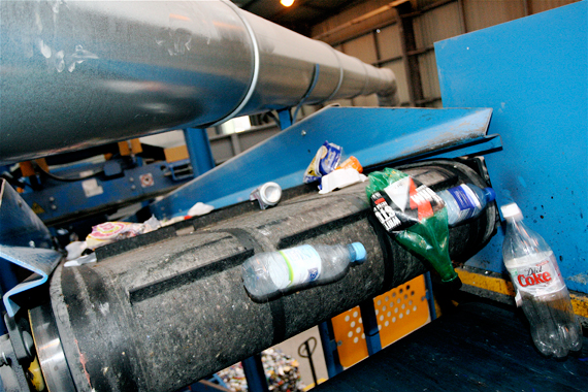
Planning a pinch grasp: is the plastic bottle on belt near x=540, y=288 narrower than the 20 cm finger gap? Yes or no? Yes
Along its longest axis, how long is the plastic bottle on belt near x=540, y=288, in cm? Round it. 32 cm
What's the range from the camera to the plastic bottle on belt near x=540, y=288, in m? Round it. 0.85 m
